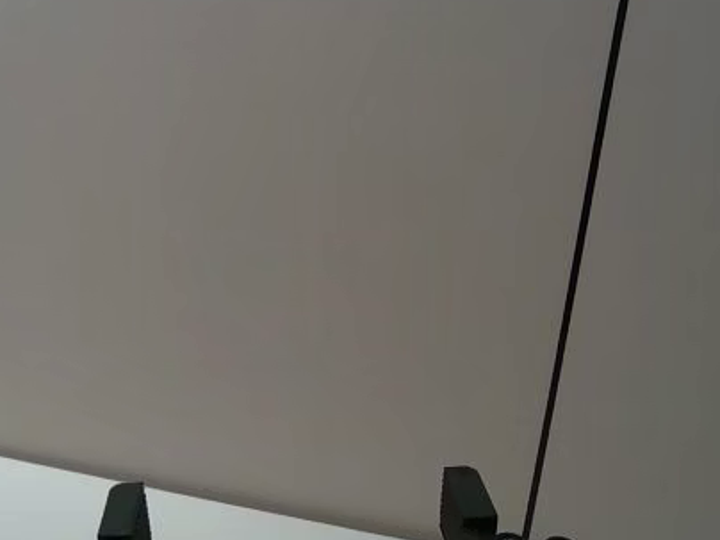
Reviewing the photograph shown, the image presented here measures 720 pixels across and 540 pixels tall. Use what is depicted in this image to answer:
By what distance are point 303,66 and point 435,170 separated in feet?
0.287

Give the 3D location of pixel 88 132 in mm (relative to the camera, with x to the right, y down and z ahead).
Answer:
(-163, -83, 410)

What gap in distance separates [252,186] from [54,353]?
199mm

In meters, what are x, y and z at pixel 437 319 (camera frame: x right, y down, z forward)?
(0.043, 0.029, 0.405)

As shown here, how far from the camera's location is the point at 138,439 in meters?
0.479

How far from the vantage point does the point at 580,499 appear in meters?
0.425

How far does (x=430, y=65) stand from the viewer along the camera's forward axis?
0.361m

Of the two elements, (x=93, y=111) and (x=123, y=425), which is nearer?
(x=93, y=111)

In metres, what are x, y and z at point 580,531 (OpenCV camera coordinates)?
(0.133, 0.159, 0.433)

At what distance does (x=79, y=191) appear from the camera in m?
0.424

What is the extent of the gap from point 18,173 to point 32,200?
0.061 ft

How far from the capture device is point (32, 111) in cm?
41.2

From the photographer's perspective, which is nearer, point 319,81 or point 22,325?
point 319,81

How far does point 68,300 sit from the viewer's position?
45.4 cm

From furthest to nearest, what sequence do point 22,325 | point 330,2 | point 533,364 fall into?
point 22,325 > point 533,364 > point 330,2

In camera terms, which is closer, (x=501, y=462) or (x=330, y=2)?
(x=330, y=2)

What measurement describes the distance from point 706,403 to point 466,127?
7.65 inches

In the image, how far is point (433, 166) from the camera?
0.377 meters

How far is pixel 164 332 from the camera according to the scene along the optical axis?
446 millimetres

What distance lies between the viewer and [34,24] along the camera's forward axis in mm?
394

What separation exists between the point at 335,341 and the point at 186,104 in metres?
0.163

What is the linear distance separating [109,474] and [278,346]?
18.1 centimetres

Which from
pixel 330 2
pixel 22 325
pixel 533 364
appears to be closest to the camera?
pixel 330 2
